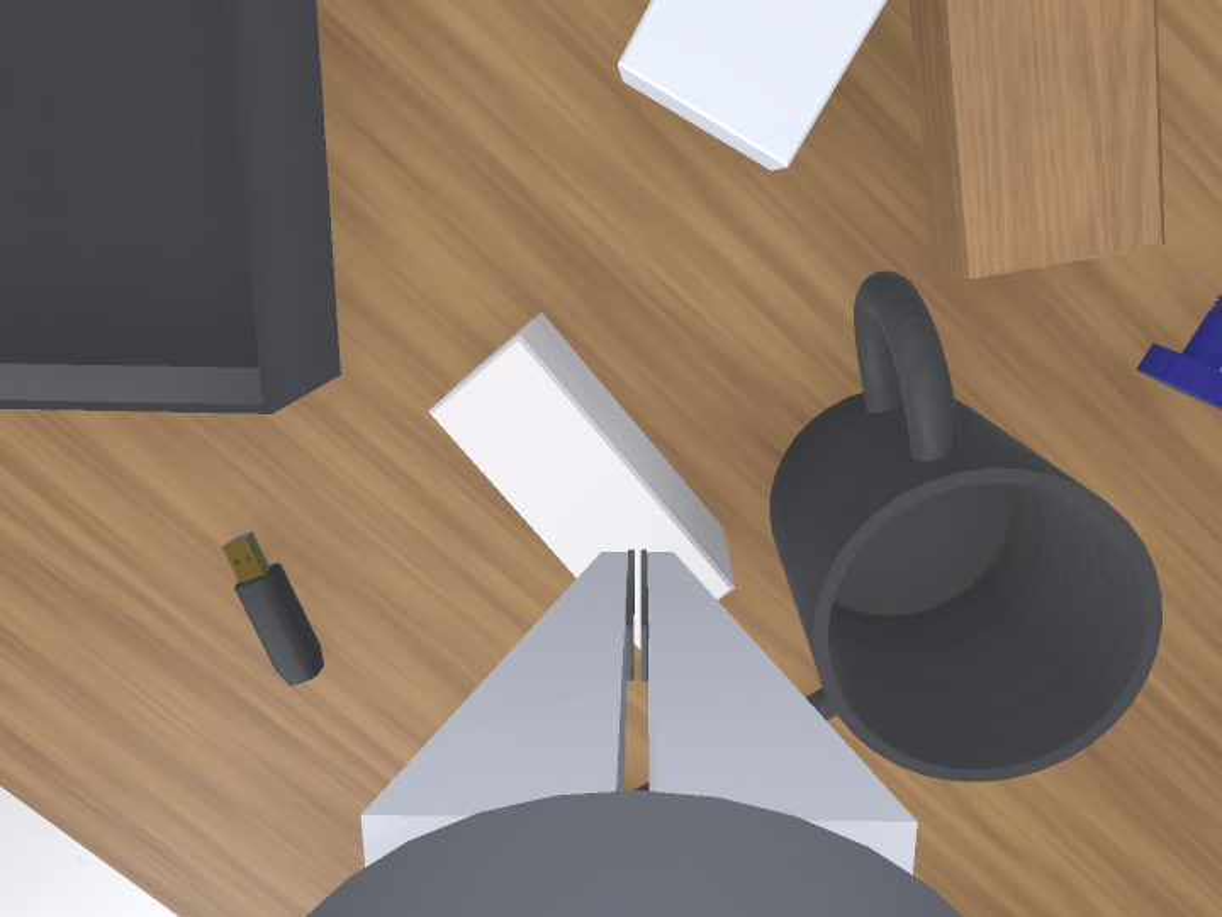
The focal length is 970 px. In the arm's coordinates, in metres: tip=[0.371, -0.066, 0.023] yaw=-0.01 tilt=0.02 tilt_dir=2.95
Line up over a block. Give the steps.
Block: at (577, 461)
Spot straight below the gripper: (645, 433)
Gap right in the picture ~ -0.015 m
Gap up in the picture ~ 0.005 m (as if seen from straight overhead; perspective puts the point's pixel below the landing spot)
Picture right, in the arm's axes = (cos(yaw), sin(yaw)) = (cos(-0.01), sin(-0.01)) = (1.000, -0.010)
Picture up, in the arm's axes = (-sin(yaw), cos(yaw)) = (0.010, 1.000)
Move = gap right * picture right + gap up * picture up = -0.015 * (1.000, -0.010) + 0.005 * (0.010, 1.000) = (-0.015, 0.005) m
Goal = tip + move = (0.371, -0.066) + (-0.015, 0.005) = (0.356, -0.061) m
Length of the move = sqrt((-0.015)**2 + 0.005**2) = 0.016 m
Lined up already (within 0.02 m)? 0.016 < 0.02, so yes
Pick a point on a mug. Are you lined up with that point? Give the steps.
Mug: at (961, 578)
Spot straight below the gripper: (645, 433)
Gap right in the picture ~ 0.090 m
Gap up in the picture ~ -0.041 m
Picture right, in the arm's axes = (cos(yaw), sin(yaw)) = (cos(-0.01), sin(-0.01)) = (1.000, -0.010)
Picture up, in the arm's axes = (-sin(yaw), cos(yaw)) = (0.010, 1.000)
Move = gap right * picture right + gap up * picture up = 0.090 * (1.000, -0.010) + (-0.041) * (0.010, 1.000) = (0.090, -0.042) m
Goal = tip + move = (0.371, -0.066) + (0.090, -0.042) = (0.461, -0.108) m
Length of the move = sqrt(0.090**2 + (-0.042)**2) = 0.099 m
Lined up (within 0.02 m)? 0.099 >= 0.02, so no
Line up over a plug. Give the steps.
Plug: at (274, 612)
Spot straight below the gripper: (645, 433)
Gap right in the picture ~ -0.107 m
Gap up in the picture ~ -0.050 m
Picture right, in the arm's axes = (cos(yaw), sin(yaw)) = (cos(-0.01), sin(-0.01)) = (1.000, -0.010)
Picture up, in the arm's axes = (-sin(yaw), cos(yaw)) = (0.010, 1.000)
Move = gap right * picture right + gap up * picture up = -0.107 * (1.000, -0.010) + (-0.050) * (0.010, 1.000) = (-0.107, -0.049) m
Goal = tip + move = (0.371, -0.066) + (-0.107, -0.049) = (0.264, -0.115) m
Length of the move = sqrt((-0.107)**2 + (-0.049)**2) = 0.118 m
Lined up already (within 0.02 m)? 0.118 >= 0.02, so no
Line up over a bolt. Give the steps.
Bolt: at (1192, 362)
Spot straight below the gripper: (645, 433)
Gap right in the picture ~ 0.136 m
Gap up in the picture ~ 0.024 m
Picture right, in the arm's axes = (cos(yaw), sin(yaw)) = (cos(-0.01), sin(-0.01)) = (1.000, -0.010)
Picture up, in the arm's axes = (-sin(yaw), cos(yaw)) = (0.010, 1.000)
Move = gap right * picture right + gap up * picture up = 0.136 * (1.000, -0.010) + 0.024 * (0.010, 1.000) = (0.136, 0.023) m
Goal = tip + move = (0.371, -0.066) + (0.136, 0.023) = (0.507, -0.043) m
Length of the move = sqrt(0.136**2 + 0.023**2) = 0.138 m
Lined up already (within 0.02 m)? 0.138 >= 0.02, so no
